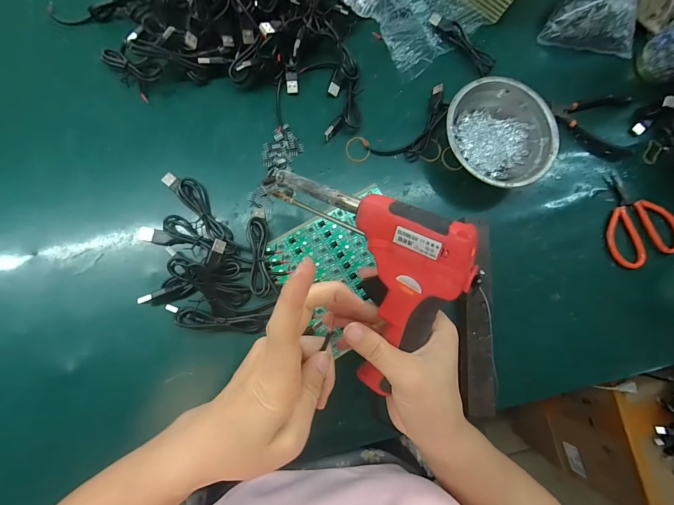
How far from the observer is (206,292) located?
1.029ft

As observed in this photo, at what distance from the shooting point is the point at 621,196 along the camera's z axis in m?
0.387

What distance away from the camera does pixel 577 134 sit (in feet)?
1.290

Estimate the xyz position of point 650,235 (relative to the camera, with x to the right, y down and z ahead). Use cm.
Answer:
(37.3, -2.0, 37.7)

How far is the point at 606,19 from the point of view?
382 millimetres

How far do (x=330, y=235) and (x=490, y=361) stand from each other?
0.214 meters

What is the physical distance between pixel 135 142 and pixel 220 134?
9.2 centimetres

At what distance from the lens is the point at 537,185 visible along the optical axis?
1.255ft

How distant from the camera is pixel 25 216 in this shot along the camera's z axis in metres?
0.320

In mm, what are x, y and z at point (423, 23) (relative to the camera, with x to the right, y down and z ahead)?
(106, -282, 391)

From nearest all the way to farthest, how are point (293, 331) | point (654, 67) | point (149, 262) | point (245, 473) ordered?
point (293, 331) → point (245, 473) → point (149, 262) → point (654, 67)

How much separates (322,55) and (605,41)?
35.9 cm

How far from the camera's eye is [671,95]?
0.386m

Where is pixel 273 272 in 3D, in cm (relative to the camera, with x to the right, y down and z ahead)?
(-6.7, 2.1, 33.7)

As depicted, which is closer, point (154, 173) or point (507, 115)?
point (154, 173)

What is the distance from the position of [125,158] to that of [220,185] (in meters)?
0.106

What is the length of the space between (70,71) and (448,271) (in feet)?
1.455

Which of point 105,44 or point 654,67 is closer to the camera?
point 105,44

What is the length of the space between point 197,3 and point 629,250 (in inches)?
21.96

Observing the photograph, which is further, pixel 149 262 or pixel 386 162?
pixel 386 162

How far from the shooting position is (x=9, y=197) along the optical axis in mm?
321

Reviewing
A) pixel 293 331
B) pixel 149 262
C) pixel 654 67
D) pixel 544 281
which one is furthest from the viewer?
pixel 654 67

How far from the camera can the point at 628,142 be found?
40.9cm
